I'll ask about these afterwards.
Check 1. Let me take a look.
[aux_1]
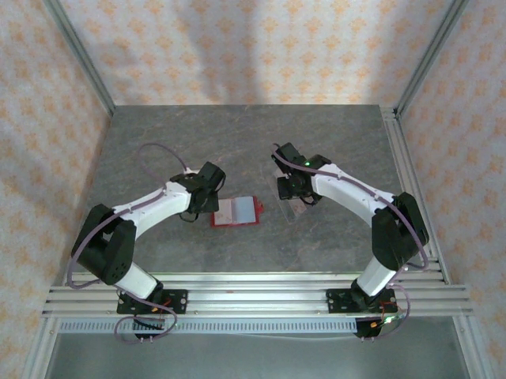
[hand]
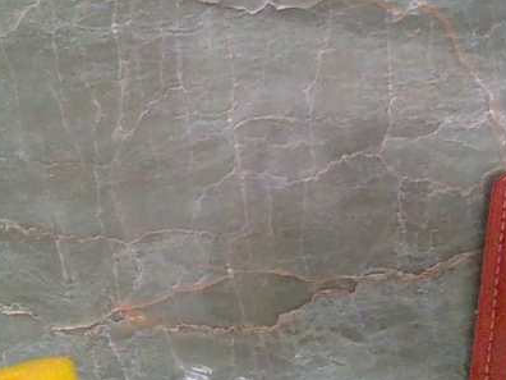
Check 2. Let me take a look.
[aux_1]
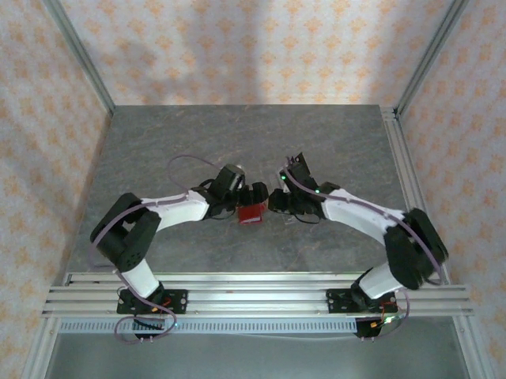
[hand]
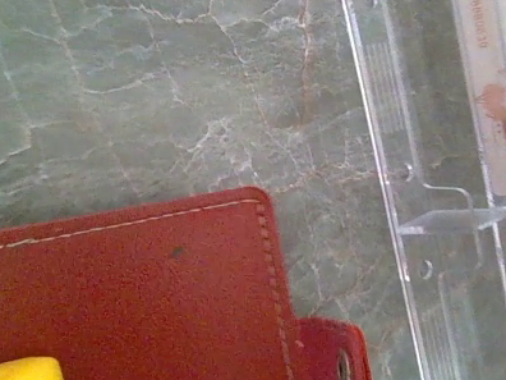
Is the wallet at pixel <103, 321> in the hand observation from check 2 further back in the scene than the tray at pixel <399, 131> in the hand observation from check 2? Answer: no
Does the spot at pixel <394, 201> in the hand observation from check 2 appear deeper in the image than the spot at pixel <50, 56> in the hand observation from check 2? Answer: yes
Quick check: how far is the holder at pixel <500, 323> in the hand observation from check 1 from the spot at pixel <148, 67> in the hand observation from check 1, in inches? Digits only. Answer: 4.9
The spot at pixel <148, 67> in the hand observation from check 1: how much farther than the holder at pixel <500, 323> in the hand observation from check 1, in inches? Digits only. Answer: 0.9
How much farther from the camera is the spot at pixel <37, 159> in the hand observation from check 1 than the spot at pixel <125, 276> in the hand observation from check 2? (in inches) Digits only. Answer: 2.4
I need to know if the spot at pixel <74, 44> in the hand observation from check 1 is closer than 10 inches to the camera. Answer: yes
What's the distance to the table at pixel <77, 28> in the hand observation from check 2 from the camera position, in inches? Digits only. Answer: 4.9
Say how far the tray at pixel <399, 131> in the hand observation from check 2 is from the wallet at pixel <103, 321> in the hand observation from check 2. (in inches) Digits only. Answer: 4.8
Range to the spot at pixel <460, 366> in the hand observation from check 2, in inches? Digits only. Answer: 7.6
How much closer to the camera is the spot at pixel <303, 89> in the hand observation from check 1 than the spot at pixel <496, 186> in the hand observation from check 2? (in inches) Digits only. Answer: 1.0
